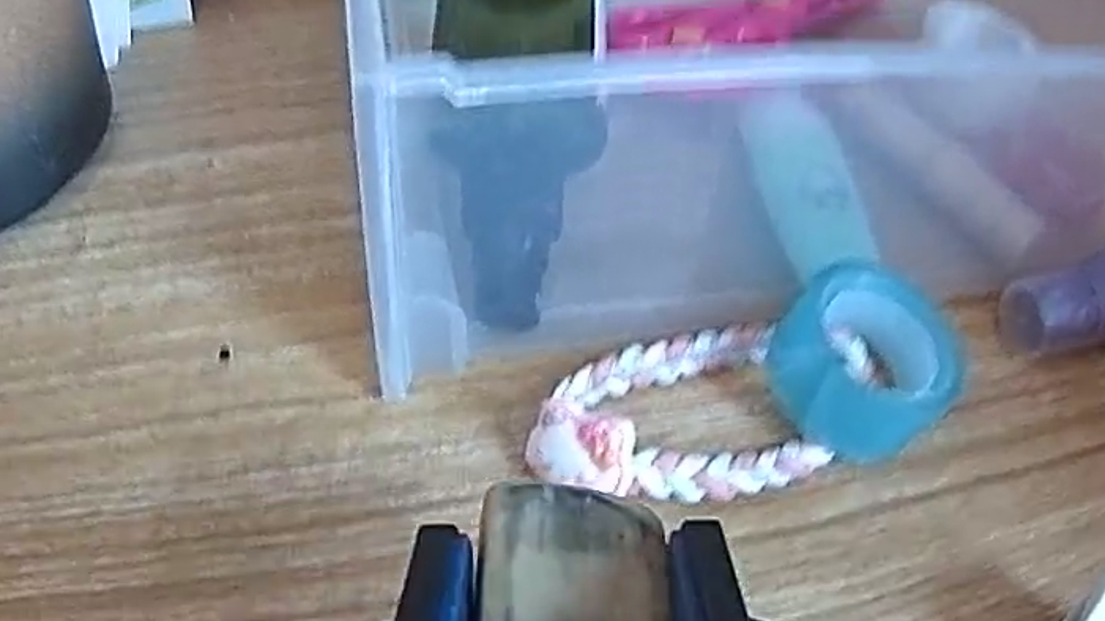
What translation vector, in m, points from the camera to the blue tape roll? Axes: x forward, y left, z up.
[0.184, -0.052, -0.020]
